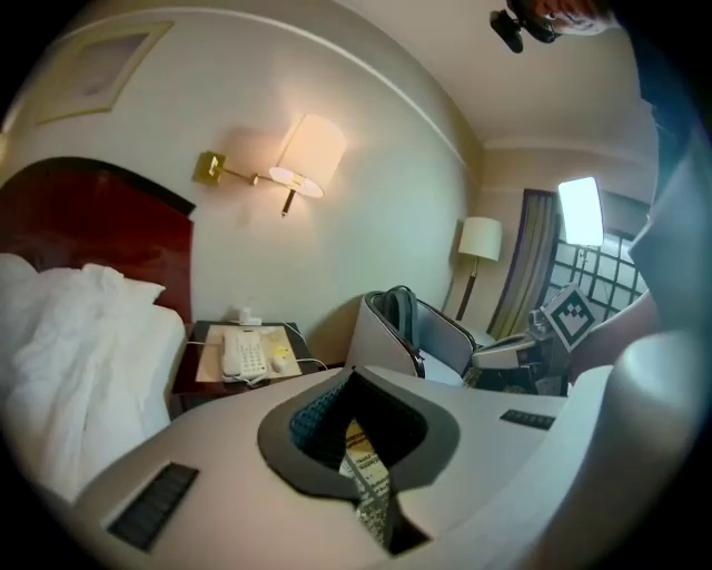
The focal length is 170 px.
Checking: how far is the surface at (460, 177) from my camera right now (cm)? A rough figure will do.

142 cm.

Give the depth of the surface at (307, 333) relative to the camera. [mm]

1011 mm.

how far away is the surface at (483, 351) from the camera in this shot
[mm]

210 mm.

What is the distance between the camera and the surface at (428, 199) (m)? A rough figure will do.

1.24 m.

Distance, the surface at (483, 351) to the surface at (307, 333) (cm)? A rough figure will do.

96 cm.

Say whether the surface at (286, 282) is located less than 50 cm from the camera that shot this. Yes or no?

No.

